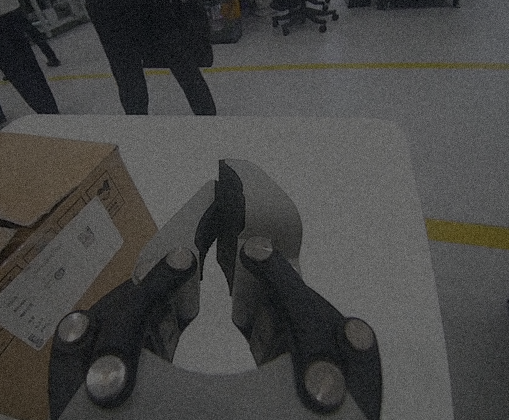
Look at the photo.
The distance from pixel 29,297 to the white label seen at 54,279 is 24 millimeters.
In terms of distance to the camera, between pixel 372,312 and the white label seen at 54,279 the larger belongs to pixel 372,312.
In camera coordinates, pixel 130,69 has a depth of 1162 millimeters.
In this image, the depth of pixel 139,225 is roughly 348 millimeters.
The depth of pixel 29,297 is 226 millimeters.
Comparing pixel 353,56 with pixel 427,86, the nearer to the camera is pixel 427,86.
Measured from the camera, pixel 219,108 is 1874 millimeters away.
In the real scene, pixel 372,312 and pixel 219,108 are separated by 1777 millimeters, point to point.
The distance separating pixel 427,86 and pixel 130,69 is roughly 1764 millimeters.
